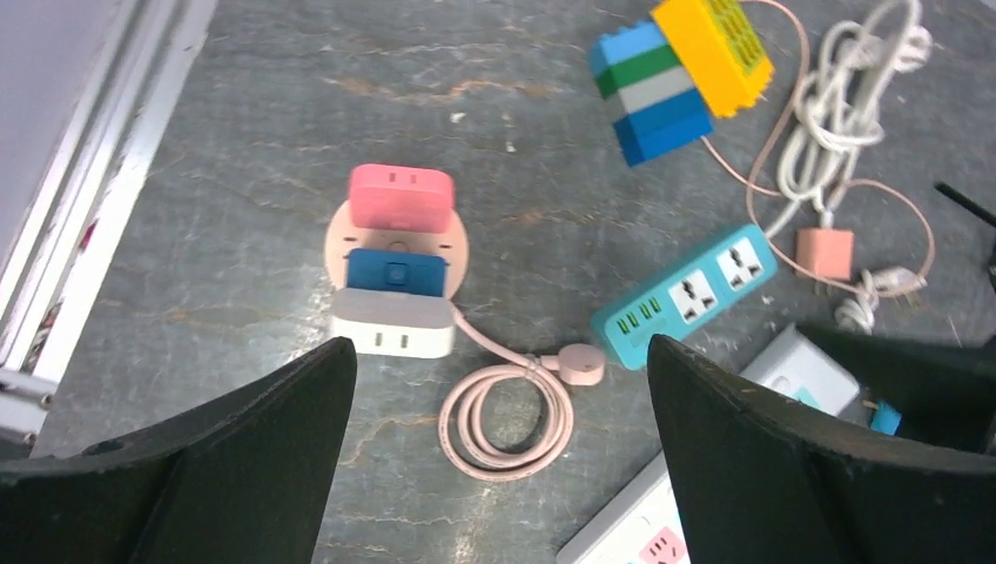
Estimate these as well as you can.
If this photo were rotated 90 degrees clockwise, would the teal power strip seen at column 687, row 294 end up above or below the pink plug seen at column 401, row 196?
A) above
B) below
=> B)
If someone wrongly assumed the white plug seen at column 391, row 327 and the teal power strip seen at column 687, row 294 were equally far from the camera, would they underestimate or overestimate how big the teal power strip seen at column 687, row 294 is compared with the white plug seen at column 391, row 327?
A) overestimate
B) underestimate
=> B)
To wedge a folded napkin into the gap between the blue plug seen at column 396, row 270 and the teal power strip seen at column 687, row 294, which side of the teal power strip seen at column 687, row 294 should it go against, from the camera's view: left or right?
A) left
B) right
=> A)
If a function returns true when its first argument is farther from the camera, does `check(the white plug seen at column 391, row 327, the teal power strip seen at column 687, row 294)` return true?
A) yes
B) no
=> B)
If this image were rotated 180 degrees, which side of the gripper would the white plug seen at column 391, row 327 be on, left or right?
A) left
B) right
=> B)
